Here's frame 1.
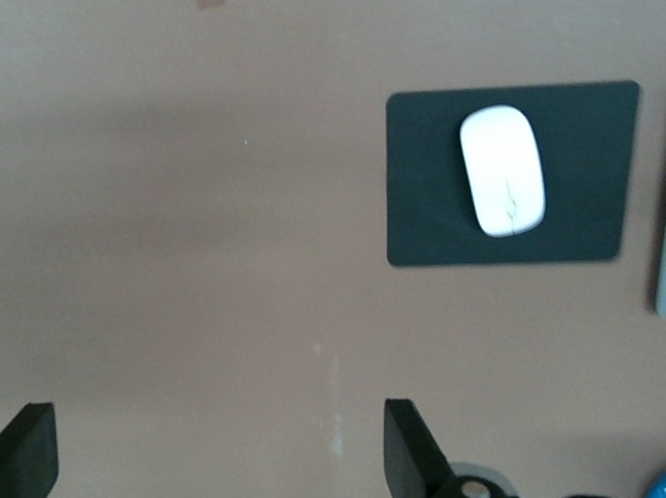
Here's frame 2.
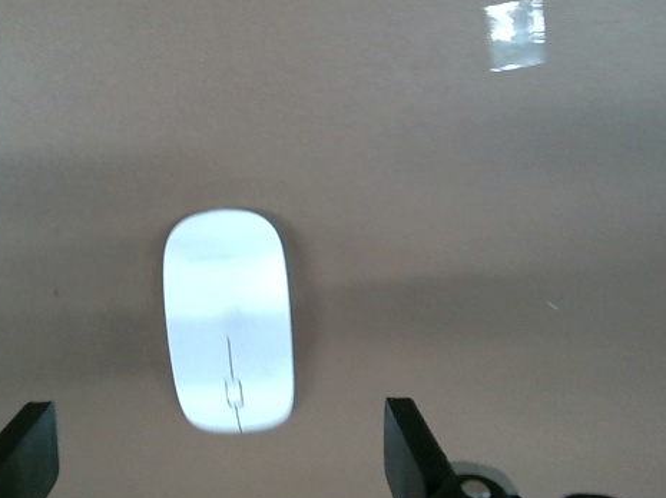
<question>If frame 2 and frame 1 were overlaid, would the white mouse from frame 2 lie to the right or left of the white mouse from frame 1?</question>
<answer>Left</answer>
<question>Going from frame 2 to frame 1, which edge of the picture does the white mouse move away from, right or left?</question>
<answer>Left</answer>
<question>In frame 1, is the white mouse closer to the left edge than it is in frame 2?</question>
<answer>No</answer>
